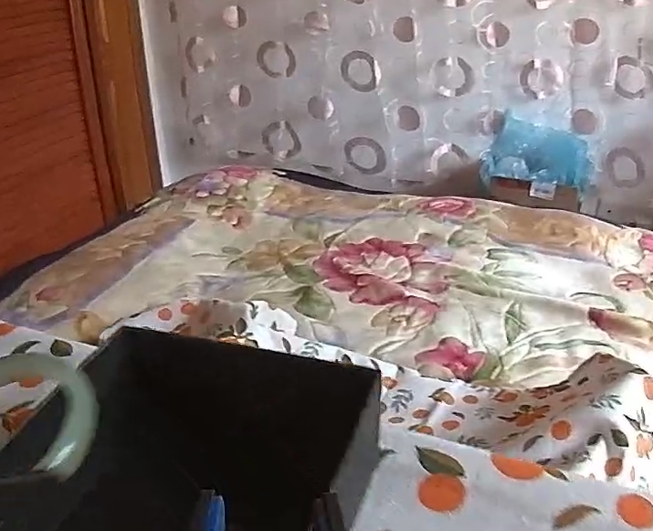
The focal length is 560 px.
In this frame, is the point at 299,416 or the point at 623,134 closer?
the point at 299,416

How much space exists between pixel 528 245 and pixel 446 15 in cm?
101.7

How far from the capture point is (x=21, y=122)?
102.8 centimetres

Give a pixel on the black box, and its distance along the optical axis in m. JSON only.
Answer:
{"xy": [272, 397], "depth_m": 0.233}

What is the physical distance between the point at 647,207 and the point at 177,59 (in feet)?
5.993

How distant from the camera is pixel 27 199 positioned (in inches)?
42.38

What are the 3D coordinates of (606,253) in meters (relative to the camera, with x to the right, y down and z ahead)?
(0.596, -0.048, 1.098)

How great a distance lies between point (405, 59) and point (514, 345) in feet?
4.412

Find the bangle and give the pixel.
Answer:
(80, 397)

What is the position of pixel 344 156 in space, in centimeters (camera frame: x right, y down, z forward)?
(7.2, -41.0, 209.7)

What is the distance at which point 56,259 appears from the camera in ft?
3.346

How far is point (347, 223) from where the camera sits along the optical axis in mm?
1250

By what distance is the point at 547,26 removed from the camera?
1.666 metres

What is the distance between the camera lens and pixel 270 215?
1.306 meters

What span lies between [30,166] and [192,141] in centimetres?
123.3

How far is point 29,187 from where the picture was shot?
1076 mm

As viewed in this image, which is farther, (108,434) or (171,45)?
(171,45)

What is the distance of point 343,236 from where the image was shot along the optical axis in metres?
1.203

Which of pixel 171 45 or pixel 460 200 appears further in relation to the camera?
pixel 171 45
